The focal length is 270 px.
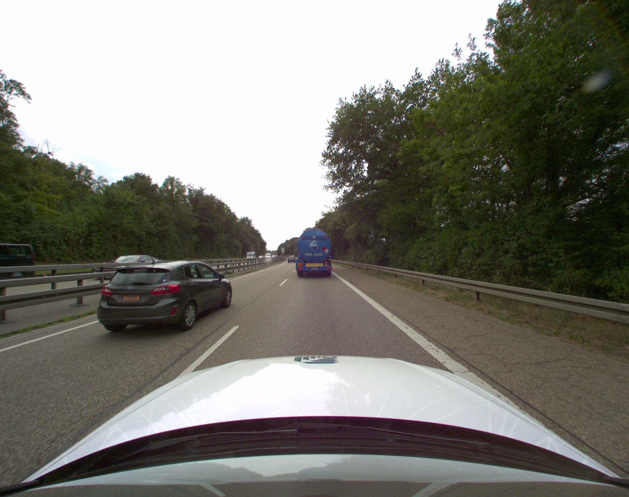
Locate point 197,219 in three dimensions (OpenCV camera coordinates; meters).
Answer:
(-26.30, -6.32, 59.32)

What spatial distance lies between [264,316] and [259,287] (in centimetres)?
652

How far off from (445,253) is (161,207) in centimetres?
4244

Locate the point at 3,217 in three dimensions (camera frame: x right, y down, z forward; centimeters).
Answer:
(-2468, -242, 2088)

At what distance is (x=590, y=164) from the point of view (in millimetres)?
8528

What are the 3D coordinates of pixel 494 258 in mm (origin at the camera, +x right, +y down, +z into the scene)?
(7296, 406, 10838)

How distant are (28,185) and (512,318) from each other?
36.0 meters

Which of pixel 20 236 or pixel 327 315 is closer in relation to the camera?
pixel 327 315

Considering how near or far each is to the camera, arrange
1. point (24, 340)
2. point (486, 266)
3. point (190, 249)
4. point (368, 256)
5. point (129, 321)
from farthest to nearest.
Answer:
point (190, 249) > point (368, 256) > point (486, 266) > point (24, 340) > point (129, 321)

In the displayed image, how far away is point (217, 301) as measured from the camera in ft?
23.5

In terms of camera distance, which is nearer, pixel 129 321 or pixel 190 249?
pixel 129 321

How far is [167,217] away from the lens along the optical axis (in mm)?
41893

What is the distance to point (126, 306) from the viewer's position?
4.00 meters

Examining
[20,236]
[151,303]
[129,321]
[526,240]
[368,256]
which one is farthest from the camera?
[368,256]

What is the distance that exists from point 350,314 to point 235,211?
67787mm

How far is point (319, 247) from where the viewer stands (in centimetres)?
1759

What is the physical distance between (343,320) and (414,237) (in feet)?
55.3

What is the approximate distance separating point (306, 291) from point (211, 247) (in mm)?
63724

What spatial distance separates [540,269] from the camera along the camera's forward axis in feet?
31.8

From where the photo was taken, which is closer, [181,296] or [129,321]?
[129,321]

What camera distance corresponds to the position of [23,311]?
22.5ft

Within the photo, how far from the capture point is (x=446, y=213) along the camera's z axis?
16.8m

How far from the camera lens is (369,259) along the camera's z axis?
33985mm
